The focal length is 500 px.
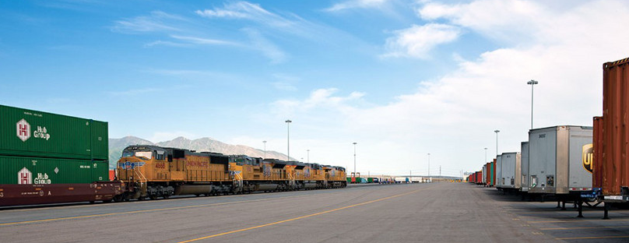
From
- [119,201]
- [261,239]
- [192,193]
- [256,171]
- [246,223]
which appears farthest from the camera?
[256,171]

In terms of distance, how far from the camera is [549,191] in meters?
23.6

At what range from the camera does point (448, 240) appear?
12.7 m

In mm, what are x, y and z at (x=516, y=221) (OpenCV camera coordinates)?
(7342, 3636, 18212)

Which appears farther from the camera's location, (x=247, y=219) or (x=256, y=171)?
(x=256, y=171)

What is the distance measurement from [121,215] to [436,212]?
13.6 meters

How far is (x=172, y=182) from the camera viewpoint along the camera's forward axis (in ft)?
128

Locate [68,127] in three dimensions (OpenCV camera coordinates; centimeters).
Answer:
(-1465, 35, 2987)

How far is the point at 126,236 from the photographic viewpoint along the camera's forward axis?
43.3 feet

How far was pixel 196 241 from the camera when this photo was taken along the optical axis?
39.8 ft

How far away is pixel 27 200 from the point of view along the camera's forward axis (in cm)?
2539

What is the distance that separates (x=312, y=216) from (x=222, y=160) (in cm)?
2858

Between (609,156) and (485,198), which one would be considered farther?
(485,198)

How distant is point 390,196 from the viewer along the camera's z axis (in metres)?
41.0

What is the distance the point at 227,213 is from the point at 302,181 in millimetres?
45486

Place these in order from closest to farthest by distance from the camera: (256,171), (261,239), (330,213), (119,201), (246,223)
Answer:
(261,239), (246,223), (330,213), (119,201), (256,171)

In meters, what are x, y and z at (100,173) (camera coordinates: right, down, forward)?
(-13.58, 3.29, 31.92)

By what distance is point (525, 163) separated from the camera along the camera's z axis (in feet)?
95.8

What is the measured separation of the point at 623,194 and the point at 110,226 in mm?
14680

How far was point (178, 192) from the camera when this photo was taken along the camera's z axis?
39.1 metres

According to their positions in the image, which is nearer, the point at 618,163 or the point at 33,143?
the point at 618,163

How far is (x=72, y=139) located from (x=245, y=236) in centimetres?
2106

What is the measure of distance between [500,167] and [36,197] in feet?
114
